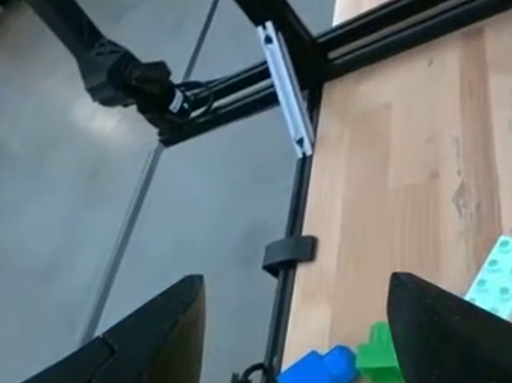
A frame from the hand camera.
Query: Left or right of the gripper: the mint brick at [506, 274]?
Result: To line up with the mint brick at [506, 274], the gripper must shift right.
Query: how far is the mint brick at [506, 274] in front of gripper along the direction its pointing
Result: Depth-wise, along the approach, the mint brick at [506, 274] lies in front of the fingers by 200 mm.
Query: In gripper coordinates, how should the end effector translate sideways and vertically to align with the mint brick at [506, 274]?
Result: The sideways and vertical offset from the gripper's axis to the mint brick at [506, 274] is 166 mm to the right and 103 mm down.
